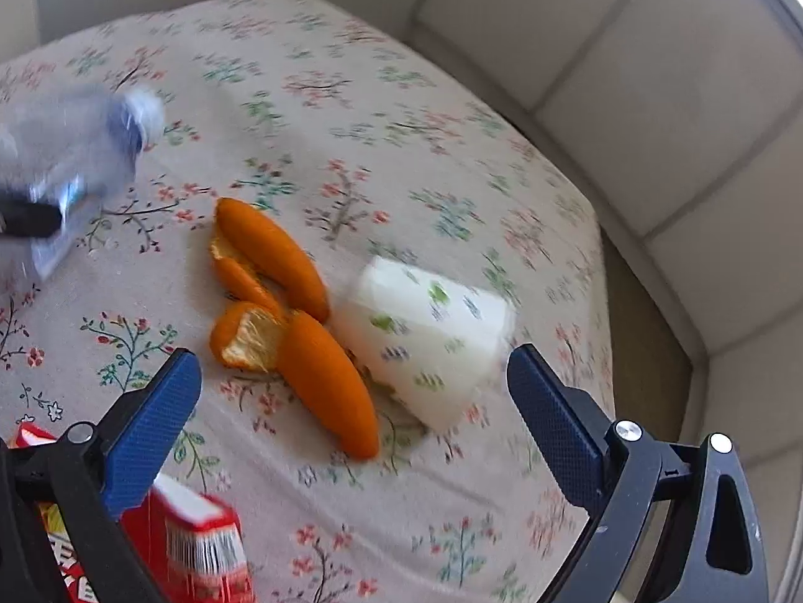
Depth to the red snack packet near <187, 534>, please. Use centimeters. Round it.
Roughly 9 cm.
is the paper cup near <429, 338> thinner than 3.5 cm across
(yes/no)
No
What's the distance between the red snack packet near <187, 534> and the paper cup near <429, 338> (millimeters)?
approx 133 mm
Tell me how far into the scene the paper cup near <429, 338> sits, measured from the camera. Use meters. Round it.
Close to 0.18 m.
